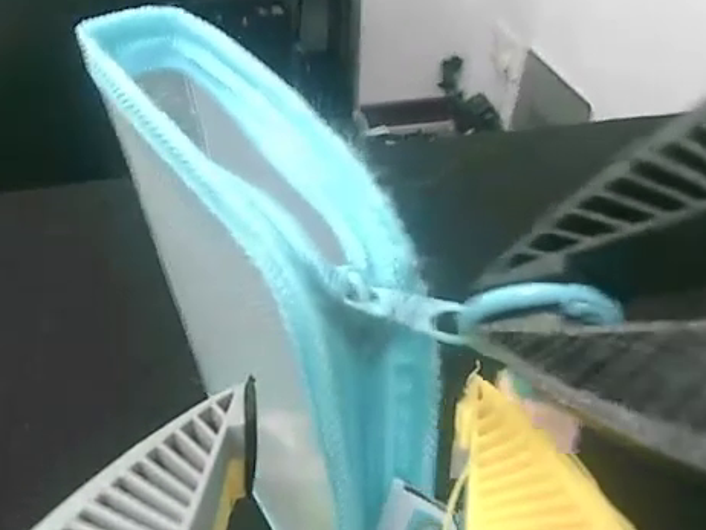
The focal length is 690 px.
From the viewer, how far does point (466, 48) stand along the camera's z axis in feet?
5.334

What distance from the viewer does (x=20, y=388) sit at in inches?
14.31

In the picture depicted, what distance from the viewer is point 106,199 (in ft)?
1.632

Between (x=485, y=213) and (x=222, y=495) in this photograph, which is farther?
(x=485, y=213)

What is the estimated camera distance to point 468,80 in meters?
1.649

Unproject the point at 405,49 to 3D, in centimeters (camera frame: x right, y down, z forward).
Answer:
(12.0, -49.5, 161.5)

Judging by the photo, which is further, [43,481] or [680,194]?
[43,481]

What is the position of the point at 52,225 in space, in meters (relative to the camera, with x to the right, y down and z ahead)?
(-0.208, -0.028, 0.473)

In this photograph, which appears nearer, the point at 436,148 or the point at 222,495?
the point at 222,495

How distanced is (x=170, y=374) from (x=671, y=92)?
898 mm

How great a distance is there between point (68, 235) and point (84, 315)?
8.3 cm

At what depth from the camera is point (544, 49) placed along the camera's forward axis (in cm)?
131.8

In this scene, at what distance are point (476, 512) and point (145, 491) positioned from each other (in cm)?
4.6

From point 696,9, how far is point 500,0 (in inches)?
21.42

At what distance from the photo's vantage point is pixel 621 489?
12.75 inches

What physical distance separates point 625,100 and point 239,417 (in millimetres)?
1137

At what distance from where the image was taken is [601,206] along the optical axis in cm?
12.1

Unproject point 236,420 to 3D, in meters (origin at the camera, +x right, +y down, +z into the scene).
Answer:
(-0.020, 0.026, 0.117)

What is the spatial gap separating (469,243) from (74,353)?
254 mm

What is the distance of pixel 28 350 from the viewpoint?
38.5 centimetres

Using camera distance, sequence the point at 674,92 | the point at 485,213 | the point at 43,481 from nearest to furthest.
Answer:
the point at 43,481
the point at 485,213
the point at 674,92

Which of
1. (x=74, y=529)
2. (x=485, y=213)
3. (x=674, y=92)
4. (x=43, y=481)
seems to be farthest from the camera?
(x=674, y=92)

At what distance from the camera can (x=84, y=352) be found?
1.261 feet
